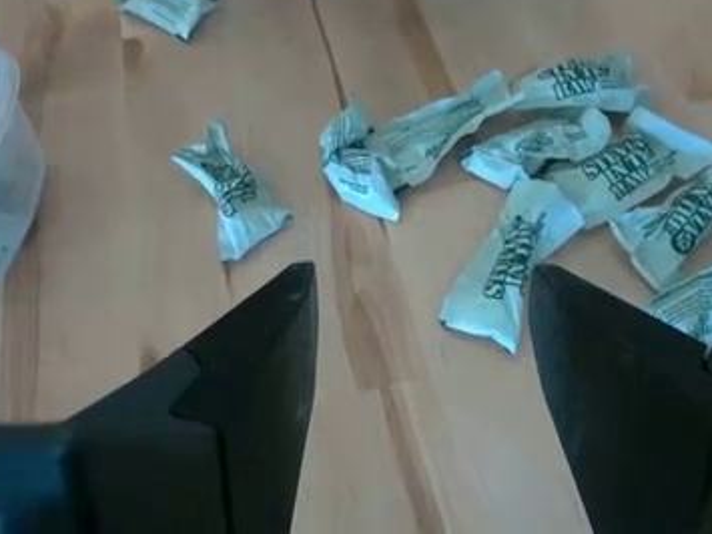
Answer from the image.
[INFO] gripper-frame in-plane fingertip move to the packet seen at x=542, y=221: right 5 centimetres / down 3 centimetres
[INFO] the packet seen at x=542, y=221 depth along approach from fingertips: 10 centimetres
